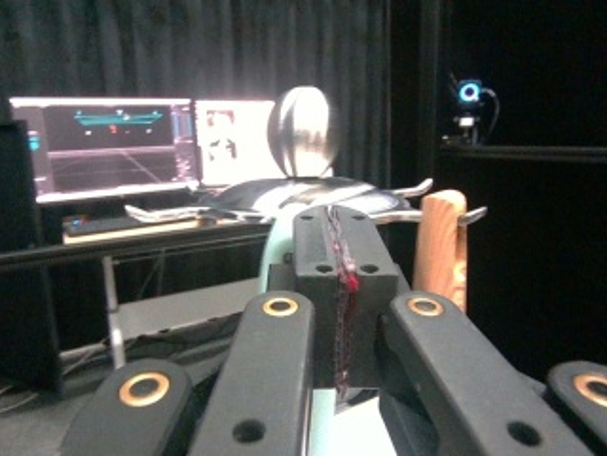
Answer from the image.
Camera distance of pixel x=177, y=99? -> about 1.56 m
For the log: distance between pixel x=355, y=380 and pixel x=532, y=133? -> about 1.50 m
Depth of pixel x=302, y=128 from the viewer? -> about 0.16 m
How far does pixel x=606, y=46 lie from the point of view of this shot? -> about 1.16 m
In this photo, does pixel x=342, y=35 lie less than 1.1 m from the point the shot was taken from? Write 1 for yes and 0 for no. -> 0
